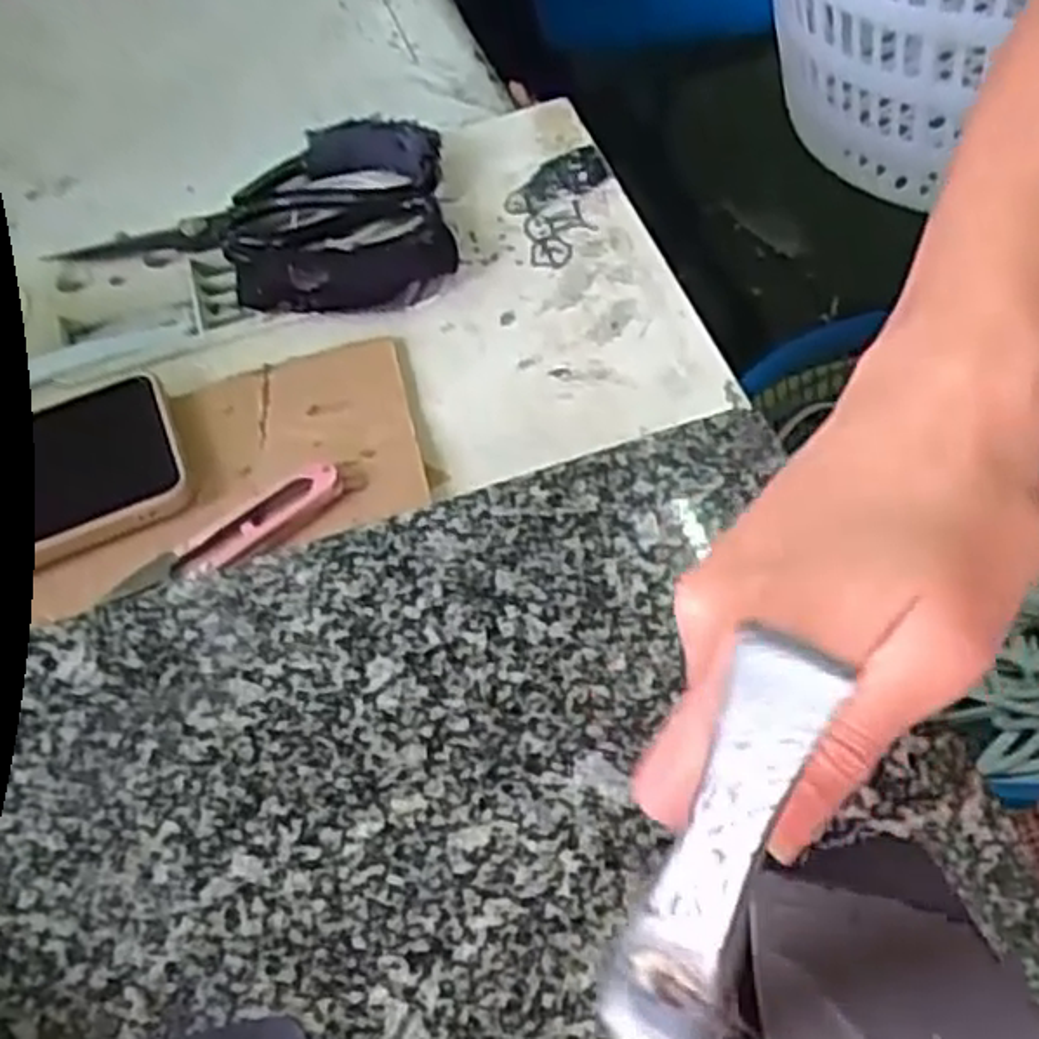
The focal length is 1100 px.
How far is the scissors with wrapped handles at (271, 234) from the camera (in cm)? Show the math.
Edges: (51, 258), (438, 198)
Real size ≈ 18.6 cm
Apparent size = √((438 - 51)² + (258 - 198)²) = 392 px
Depth = focal length × real size / apparent size = 1100 × 18.6 / 392 = 52.2 cm
